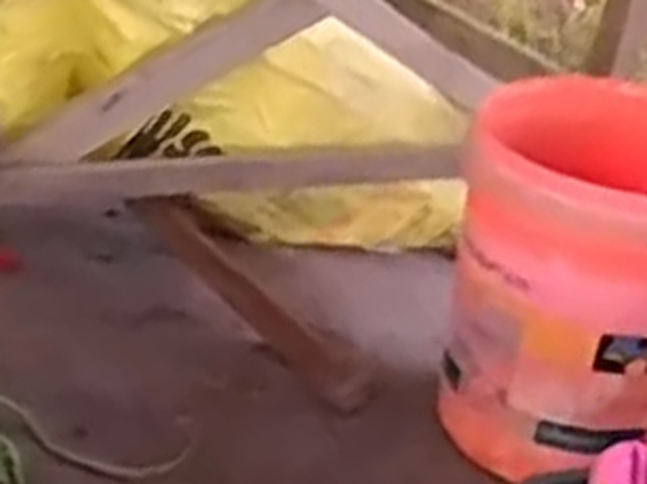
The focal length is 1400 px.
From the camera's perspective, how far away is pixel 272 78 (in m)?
1.80

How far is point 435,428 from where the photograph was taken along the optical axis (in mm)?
1579

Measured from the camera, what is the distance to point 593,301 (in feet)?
4.89

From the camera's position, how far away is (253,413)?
1.58 m

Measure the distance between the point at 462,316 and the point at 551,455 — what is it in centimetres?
17.7

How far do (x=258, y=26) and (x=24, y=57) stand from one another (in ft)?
0.97

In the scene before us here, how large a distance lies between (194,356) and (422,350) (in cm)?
31.0

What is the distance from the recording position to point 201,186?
1818mm

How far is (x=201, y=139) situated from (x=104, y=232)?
0.839 feet

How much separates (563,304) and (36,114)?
0.67 m

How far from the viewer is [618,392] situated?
1530 mm

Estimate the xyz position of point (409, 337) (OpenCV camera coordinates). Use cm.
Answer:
(11.0, 12.4, 183.9)

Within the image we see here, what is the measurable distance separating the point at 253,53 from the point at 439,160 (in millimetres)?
378

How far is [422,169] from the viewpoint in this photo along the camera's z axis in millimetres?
2022

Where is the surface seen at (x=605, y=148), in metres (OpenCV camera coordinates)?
(0.325, -0.109, 1.667)

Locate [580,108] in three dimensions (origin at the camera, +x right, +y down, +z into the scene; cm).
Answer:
(29.5, -15.5, 166.0)

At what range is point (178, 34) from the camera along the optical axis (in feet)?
5.59

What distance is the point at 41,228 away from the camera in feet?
6.61
